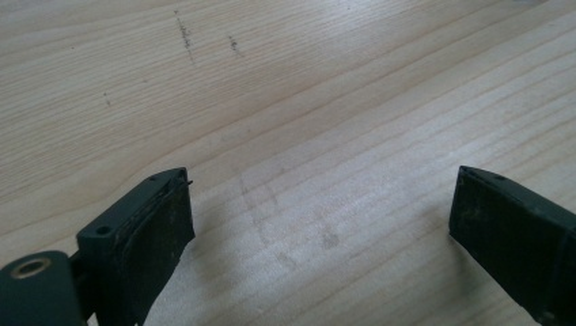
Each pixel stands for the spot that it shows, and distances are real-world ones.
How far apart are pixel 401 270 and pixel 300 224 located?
36 mm

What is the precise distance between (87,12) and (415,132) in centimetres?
18.0

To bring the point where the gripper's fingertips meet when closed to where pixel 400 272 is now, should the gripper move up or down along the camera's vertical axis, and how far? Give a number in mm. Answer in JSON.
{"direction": "down", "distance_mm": 28}

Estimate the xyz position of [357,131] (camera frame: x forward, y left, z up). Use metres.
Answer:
(0.118, -0.028, 0.013)

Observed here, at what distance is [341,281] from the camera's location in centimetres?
9.6

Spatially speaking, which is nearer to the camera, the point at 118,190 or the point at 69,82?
the point at 118,190

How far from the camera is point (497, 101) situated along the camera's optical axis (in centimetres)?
11.9

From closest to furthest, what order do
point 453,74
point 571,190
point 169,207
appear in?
point 169,207 → point 571,190 → point 453,74

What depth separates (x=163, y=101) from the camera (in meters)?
0.131

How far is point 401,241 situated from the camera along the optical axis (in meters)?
0.100

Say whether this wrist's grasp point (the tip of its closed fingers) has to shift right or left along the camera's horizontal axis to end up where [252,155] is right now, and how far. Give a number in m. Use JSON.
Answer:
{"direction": "left", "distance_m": 0.024}

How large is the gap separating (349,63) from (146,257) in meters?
0.112

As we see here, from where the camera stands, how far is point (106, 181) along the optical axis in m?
0.117

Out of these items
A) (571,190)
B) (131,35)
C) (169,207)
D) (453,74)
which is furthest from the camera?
(131,35)

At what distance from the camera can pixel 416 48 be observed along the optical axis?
0.134 metres

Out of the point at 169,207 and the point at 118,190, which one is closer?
the point at 169,207

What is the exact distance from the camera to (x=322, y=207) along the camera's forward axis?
0.107 m

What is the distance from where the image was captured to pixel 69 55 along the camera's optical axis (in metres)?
0.147

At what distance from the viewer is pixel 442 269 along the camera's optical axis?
0.095 m

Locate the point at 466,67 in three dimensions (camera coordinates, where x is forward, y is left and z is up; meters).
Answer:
(0.127, -0.078, 0.042)

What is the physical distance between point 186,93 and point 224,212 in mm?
60

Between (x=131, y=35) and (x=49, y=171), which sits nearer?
(x=49, y=171)

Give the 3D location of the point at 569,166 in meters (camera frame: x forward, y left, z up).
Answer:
(0.106, -0.102, -0.001)

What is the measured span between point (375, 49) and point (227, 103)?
0.072m

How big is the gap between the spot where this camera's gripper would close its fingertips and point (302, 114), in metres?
0.030

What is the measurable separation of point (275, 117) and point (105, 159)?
7.2 centimetres

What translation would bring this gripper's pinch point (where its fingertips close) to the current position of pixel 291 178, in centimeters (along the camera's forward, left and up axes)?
(-0.1, 0.8, 0.2)
